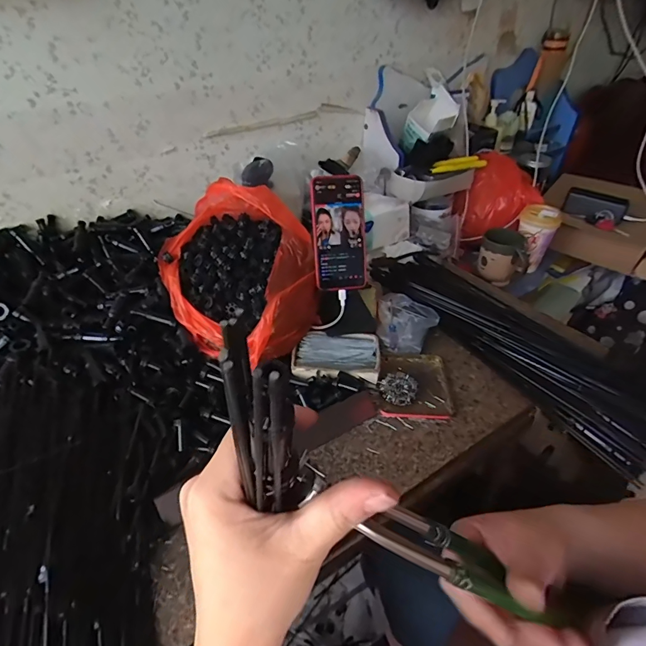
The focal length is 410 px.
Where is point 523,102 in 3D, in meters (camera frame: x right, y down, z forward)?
(0.567, -0.625, 1.164)

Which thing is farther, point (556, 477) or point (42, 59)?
point (556, 477)

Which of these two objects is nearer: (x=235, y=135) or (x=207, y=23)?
(x=207, y=23)

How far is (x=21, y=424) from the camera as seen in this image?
451 millimetres

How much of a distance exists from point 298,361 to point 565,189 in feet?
3.043

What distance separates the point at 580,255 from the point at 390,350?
660 mm

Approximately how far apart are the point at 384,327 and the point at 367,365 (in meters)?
0.089

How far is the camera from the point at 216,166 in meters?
0.839

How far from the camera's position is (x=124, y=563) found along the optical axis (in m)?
0.397

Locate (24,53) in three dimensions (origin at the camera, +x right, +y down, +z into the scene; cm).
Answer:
(-43.2, -39.0, 59.4)

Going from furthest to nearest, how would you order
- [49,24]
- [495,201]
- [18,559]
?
[495,201]
[49,24]
[18,559]

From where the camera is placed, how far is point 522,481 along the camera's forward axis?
122.2cm

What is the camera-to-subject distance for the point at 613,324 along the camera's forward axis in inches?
49.04

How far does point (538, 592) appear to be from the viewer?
211 millimetres

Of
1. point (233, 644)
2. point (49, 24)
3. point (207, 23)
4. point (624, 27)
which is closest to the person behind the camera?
point (233, 644)

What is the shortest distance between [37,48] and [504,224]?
94.0cm

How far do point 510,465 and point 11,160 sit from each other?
140.2 cm

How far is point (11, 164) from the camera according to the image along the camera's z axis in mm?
650

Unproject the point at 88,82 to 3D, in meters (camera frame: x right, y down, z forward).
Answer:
(-0.370, -0.380, 0.649)

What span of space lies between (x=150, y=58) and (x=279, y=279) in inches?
17.45

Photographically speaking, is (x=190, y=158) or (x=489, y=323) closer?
(x=489, y=323)

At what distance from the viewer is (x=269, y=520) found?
184mm

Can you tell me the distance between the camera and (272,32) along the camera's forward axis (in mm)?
764
